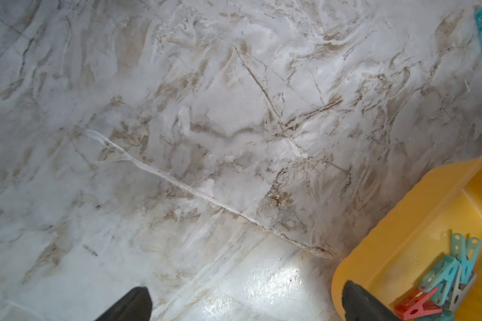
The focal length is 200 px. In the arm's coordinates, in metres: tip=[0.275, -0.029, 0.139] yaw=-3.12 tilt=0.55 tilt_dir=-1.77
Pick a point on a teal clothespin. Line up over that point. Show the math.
Teal clothespin: at (465, 250)
Spot straight below the gripper: (232, 237)
Error right in the picture: about 0.294 m
Error up in the picture: about -0.024 m
Picture right, in the arm's axes = (cos(yaw), sin(yaw)) = (cos(-3.12), sin(-3.12)) = (-1.000, -0.022)
Picture up, in the arm's axes = (-sin(yaw), cos(yaw)) = (0.022, -1.000)
Move = error right * picture right + error up * picture up = 0.294 * (-1.000, -0.022) + (-0.024) * (0.022, -1.000) = (-0.295, 0.018) m
Target = tip + move = (0.275, -0.029) + (-0.295, 0.018) = (-0.020, -0.011) m
Length of the move = sqrt((-0.295)^2 + 0.018^2) = 0.296 m
Lined up before the move (within 0.02 m)? 0.296 >= 0.02, so no
